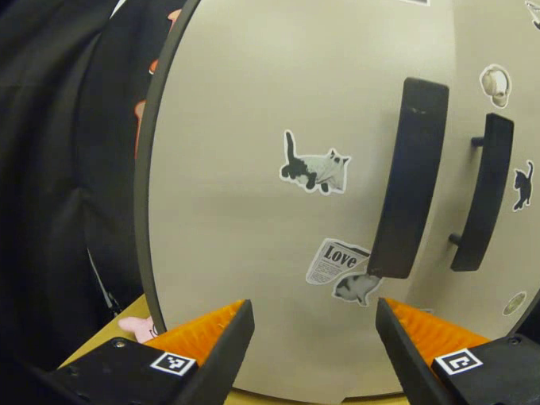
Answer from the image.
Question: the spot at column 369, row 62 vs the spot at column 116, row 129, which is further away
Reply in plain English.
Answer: Looks like the spot at column 116, row 129.

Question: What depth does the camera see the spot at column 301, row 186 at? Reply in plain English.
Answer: Around 18.1 cm.

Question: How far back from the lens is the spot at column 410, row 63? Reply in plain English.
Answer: Roughly 14.1 cm from the viewpoint.

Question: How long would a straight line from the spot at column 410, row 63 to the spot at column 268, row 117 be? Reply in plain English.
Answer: Estimated: 11.9 cm.

